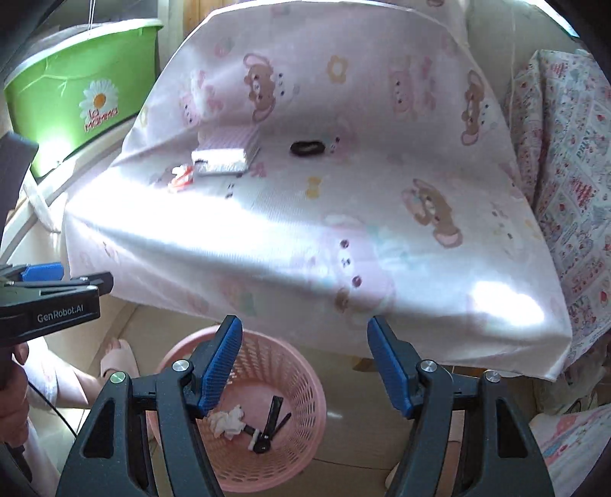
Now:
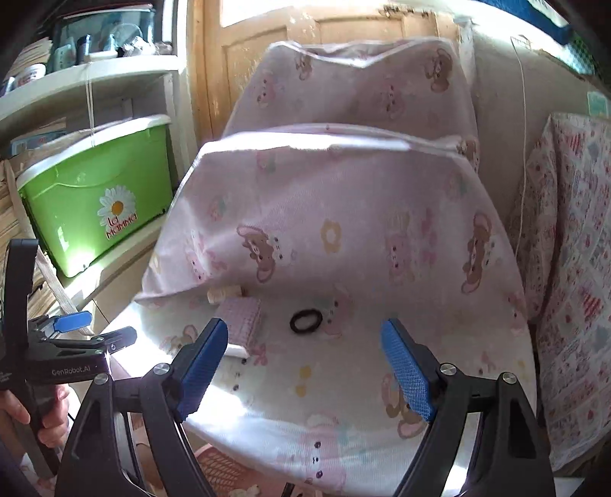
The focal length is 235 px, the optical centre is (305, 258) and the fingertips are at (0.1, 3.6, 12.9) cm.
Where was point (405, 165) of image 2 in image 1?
[408, 20]
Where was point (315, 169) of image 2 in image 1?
[328, 13]
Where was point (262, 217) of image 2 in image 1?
[272, 49]
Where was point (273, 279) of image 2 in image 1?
[270, 117]
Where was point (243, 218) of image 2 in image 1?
[253, 49]
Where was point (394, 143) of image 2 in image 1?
[398, 7]
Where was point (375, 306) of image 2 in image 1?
[378, 144]
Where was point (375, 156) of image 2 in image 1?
[383, 9]
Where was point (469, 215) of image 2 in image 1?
[465, 71]
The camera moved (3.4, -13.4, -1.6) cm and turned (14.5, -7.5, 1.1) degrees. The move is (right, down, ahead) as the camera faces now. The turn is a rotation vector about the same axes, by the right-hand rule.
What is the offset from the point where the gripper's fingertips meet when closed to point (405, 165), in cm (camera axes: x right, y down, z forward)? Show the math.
Match in image 1: (408, 20)
Lens distortion: too large to triangulate
Depth by eye: about 19.6 cm
Right of the camera: about 9.5 cm
Down from the camera: about -8.8 cm
From the fingertips = (right, down, depth) - fingertips = (9.5, -8.8, 19.6) - (0.1, 3.6, 12.9) = (9.4, -12.4, 6.7) cm
Between the fingers? no
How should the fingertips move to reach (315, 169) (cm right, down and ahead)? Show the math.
Match in image 1: (328, 13)
Lens distortion: too large to triangulate
Depth by eye: about 22.0 cm
Right of the camera: about 1.0 cm
Down from the camera: about -8.7 cm
From the fingertips = (right, down, depth) - fingertips = (1.0, -8.7, 22.0) - (0.1, 3.6, 12.9) = (0.9, -12.3, 9.1) cm
Between the fingers? no
